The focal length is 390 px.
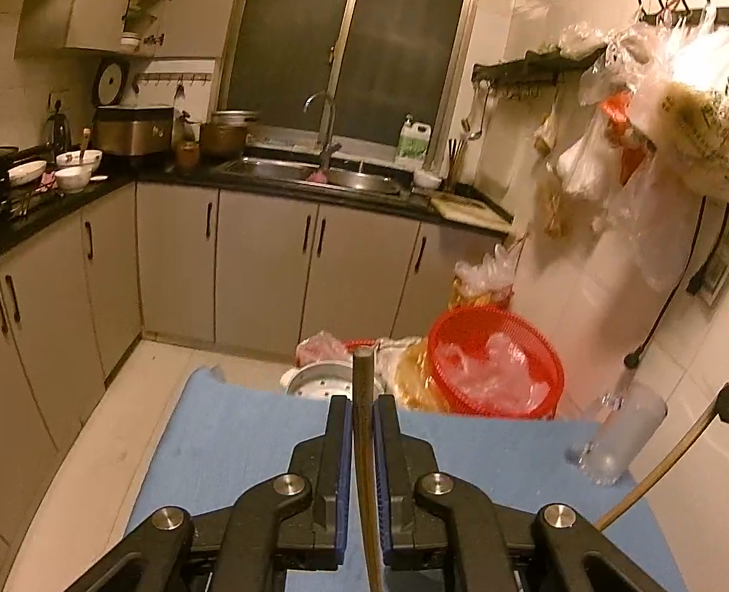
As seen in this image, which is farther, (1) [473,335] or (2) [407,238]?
(2) [407,238]

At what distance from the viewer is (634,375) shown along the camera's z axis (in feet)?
2.201

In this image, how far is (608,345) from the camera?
0.773 meters

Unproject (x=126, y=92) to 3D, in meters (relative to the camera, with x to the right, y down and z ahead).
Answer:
(-1.212, -1.050, 1.532)

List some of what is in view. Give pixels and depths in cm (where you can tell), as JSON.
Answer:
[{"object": "blue cloth", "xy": [239, 455], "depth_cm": 42.2}, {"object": "wooden chopstick", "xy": [368, 480]}]

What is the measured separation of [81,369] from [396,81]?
72.69 inches

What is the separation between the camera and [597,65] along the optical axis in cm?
64.7

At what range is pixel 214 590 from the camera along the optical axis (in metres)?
0.047

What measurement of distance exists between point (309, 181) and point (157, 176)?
58.0cm

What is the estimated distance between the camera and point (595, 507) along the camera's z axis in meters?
0.431

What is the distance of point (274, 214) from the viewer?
1363 mm

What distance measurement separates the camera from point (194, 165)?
1.356 meters

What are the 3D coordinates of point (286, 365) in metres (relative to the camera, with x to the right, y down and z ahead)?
(-0.343, 0.308, 1.696)

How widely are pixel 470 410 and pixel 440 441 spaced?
24.2 centimetres

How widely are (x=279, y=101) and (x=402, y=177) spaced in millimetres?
724

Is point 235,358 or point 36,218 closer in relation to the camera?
point 36,218

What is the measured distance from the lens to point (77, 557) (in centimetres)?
69.8

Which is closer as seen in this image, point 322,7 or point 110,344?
point 110,344
